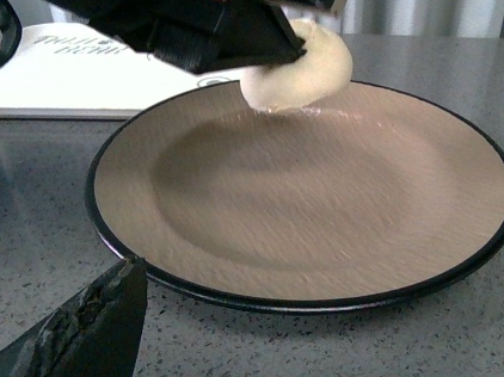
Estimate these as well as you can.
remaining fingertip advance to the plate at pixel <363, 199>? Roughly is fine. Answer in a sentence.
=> The plate at pixel <363, 199> lies ahead of the gripper tips, along the gripper axis, by 15 cm.
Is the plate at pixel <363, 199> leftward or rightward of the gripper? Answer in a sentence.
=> With the gripper as reference, the plate at pixel <363, 199> sits to the right.
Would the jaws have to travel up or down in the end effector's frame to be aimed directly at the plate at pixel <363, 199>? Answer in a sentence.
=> For pointing at the plate at pixel <363, 199>, the required vertical shift in the gripper's frame is down.
